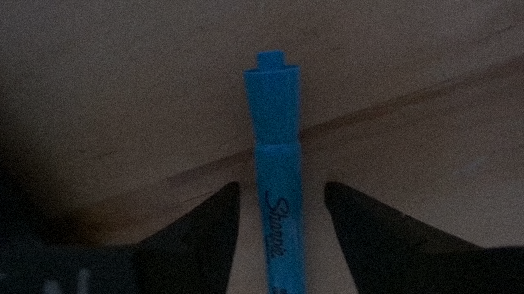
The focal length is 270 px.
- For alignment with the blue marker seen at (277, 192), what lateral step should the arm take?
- Left by 0.006 m.
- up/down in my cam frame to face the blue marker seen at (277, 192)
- Up.
